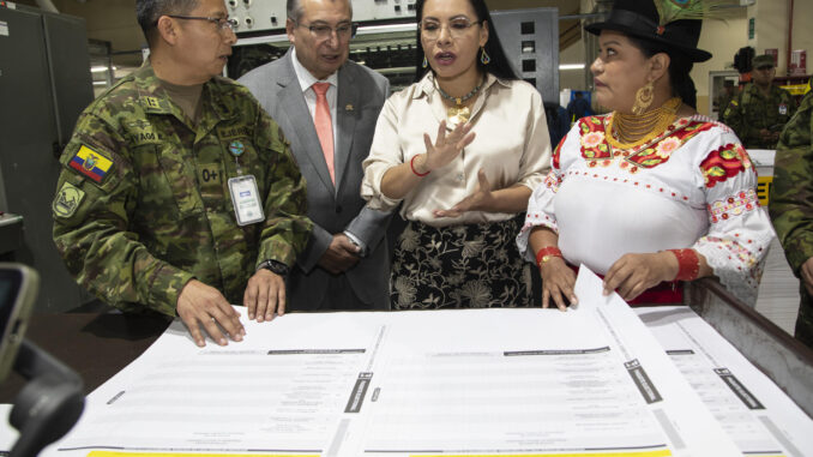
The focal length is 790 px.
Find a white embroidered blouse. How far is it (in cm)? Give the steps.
Pixel: (656, 200)
Opposite edges: (539, 186), (766, 215)
Size in pixels = √((766 - 539)² + (215 - 186)²) = 229 px
Real size ≈ 42.2 cm
Depth = focal length · real size / size in pixels = 790 · 42.2 / 229 = 145.6 cm
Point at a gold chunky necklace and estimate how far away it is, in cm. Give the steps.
Pixel: (640, 125)
Opposite edges: (607, 139), (679, 107)
Size in pixels = √((679 - 607)² + (139 - 107)²) = 79 px
Real size ≈ 15.3 cm
Depth = focal length · real size / size in pixels = 790 · 15.3 / 79 = 153.0 cm
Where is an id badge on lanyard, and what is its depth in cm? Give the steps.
Pixel: (245, 192)
Opposite edges: (234, 140), (251, 223)
Size in pixels = √((251 - 234)² + (223 - 140)²) = 85 px
Real size ≈ 16.9 cm
Depth = focal length · real size / size in pixels = 790 · 16.9 / 85 = 157.1 cm
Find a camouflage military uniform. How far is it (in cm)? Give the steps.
Pixel: (174, 193)
Opposite edges: (54, 215), (299, 172)
Size in pixels = √((299 - 54)² + (215 - 172)²) = 249 px
Real size ≈ 48.1 cm
Depth = focal length · real size / size in pixels = 790 · 48.1 / 249 = 152.6 cm
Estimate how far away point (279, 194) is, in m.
1.632
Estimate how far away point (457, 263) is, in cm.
179.0
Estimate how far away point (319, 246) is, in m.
1.930
